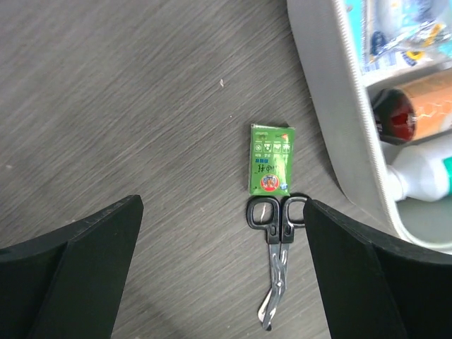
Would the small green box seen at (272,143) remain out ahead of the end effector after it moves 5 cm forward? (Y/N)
Y

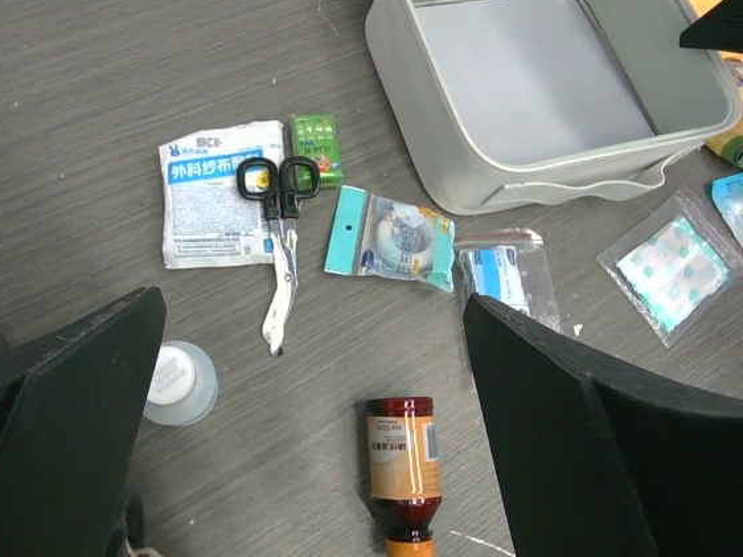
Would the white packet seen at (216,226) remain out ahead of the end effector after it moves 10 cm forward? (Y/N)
Y

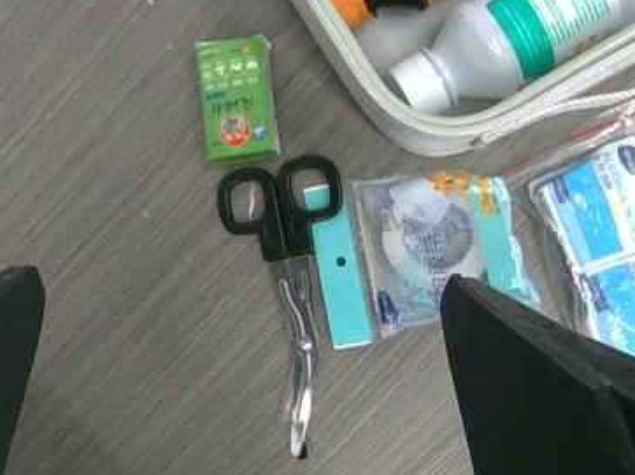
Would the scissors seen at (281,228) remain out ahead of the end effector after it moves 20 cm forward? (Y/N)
N

